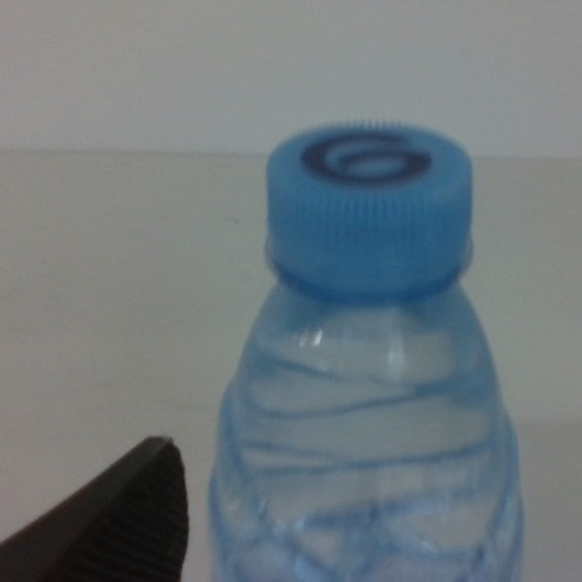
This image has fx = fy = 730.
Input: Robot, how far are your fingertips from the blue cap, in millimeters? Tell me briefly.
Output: 287 millimetres away.
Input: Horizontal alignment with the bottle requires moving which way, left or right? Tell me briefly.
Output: Right, judging by the image.
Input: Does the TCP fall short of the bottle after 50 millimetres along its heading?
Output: yes
